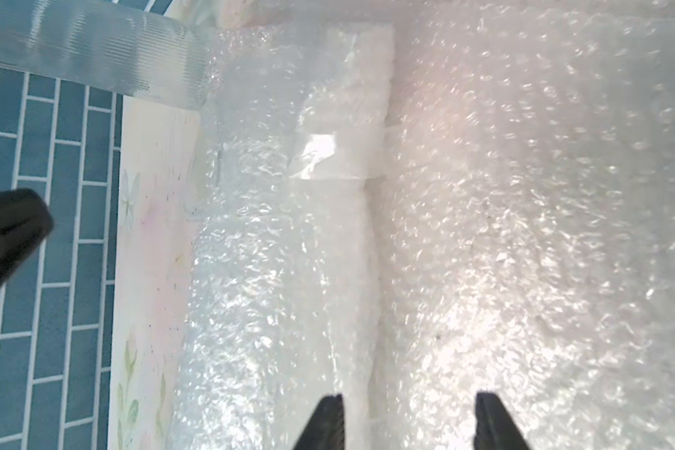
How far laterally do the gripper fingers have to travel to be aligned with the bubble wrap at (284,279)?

Left 5 cm.

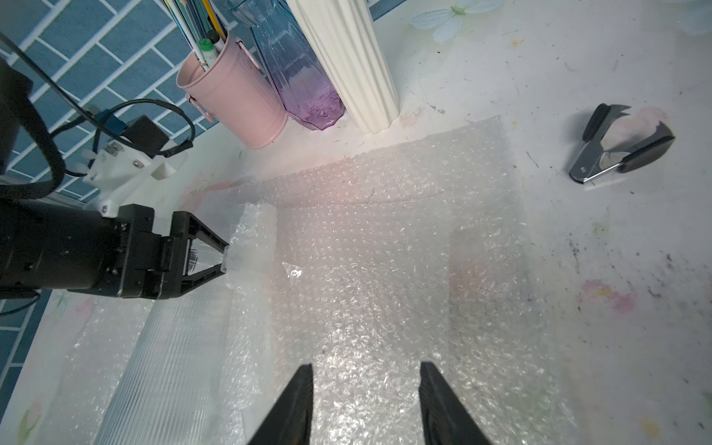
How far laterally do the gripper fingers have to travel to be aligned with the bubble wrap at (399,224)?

Right 4 cm.

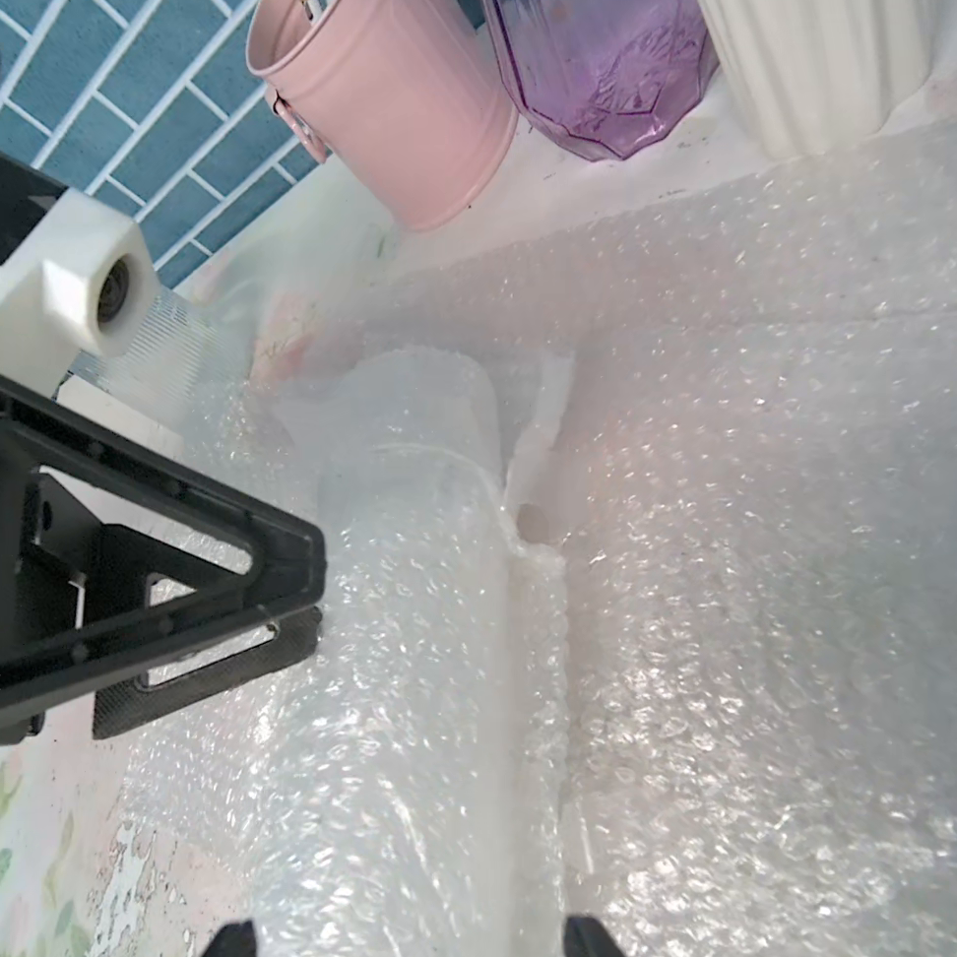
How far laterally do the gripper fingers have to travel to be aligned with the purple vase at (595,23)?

Right 8 cm.

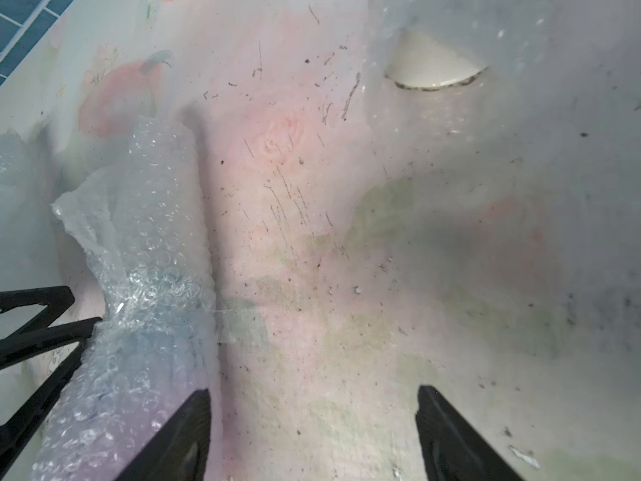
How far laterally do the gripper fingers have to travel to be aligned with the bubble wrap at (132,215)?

Left 11 cm.

